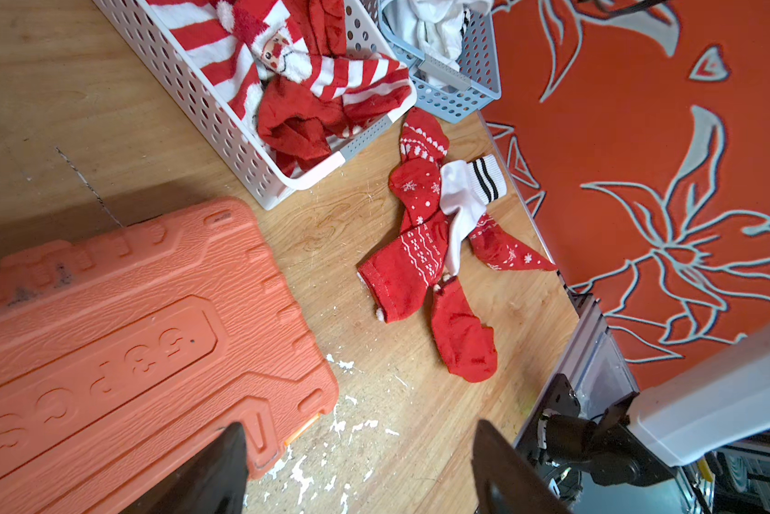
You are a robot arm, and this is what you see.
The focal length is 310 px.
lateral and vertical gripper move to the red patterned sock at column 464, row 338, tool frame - 140 mm right, 178 mm down
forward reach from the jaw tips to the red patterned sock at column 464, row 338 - 256 mm
